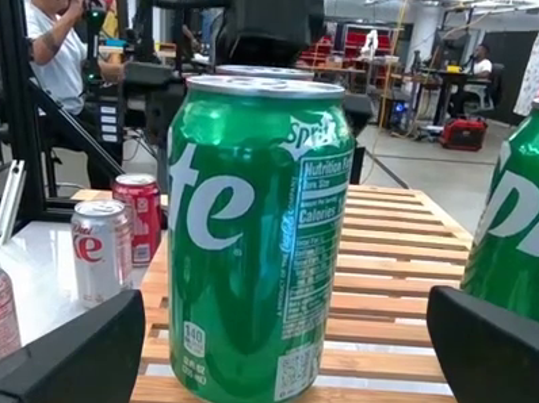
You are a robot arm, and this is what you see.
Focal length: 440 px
Report the depth value at the silver can at x=102, y=219.
A. 10 in
B. 36 in
C. 6 in
D. 19 in
Answer: D. 19 in
Estimate the straight-line distance from the gripper tips to the green can at x=262, y=139.
A. 2 in
B. 8 in
C. 4 in
Answer: A. 2 in
Could you work out how far sideways the hand must move to line up with the silver can at x=102, y=219?
A. 7 in left
B. 7 in right
Answer: A. 7 in left
